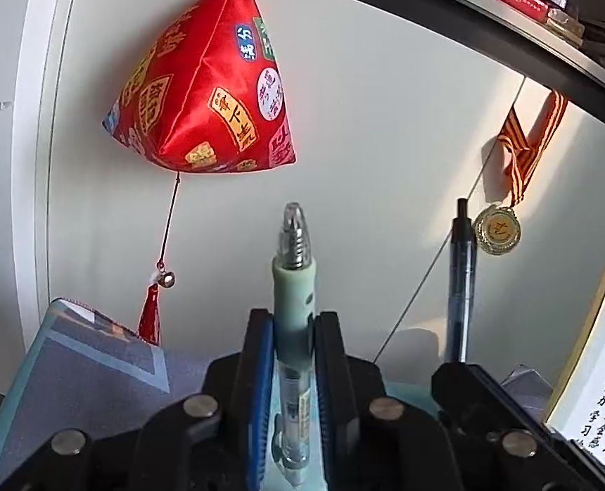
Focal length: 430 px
<question>Tell me: the surface at (58, 140) or the surface at (574, 232), which is nearer the camera? Return JSON.</question>
<answer>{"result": "surface at (58, 140)"}</answer>
<question>which one is more distant the surface at (258, 374) or the surface at (28, 251)
Return JSON.</question>
<answer>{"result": "surface at (28, 251)"}</answer>
<question>closer to camera: the surface at (587, 186) or the surface at (47, 141)? Return JSON.</question>
<answer>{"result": "surface at (47, 141)"}</answer>
<question>How far would I have to move to get from the surface at (58, 140) to the surface at (587, 186) in a straight line in inches? Return JSON.</question>
<answer>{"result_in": 27.9}</answer>
